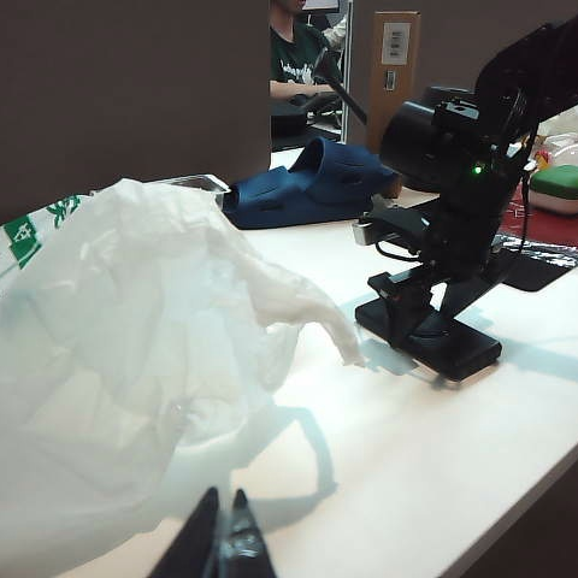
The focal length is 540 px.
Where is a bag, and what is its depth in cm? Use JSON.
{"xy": [88, 385], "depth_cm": 31.5}
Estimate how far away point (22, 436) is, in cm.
28.9
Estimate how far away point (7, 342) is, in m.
0.29
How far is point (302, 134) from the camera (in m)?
1.39
